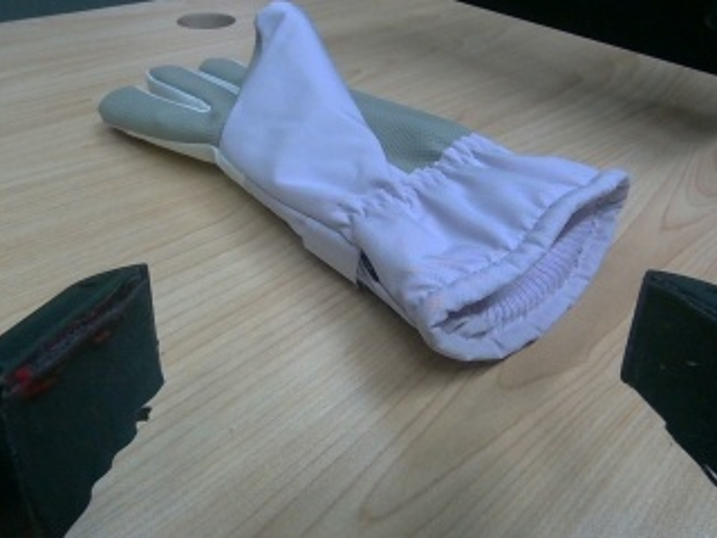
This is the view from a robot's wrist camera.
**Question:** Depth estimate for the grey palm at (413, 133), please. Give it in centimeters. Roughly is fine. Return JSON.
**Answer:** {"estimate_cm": 20}

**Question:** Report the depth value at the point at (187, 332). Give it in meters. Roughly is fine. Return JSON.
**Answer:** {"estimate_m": 0.16}

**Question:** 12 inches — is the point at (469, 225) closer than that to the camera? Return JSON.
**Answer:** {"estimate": true}

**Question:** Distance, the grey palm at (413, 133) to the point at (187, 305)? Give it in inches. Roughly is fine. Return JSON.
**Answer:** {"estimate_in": 4}

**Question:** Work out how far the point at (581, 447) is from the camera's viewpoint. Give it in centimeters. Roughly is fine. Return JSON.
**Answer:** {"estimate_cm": 14}

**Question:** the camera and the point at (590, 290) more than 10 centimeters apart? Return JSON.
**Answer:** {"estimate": true}

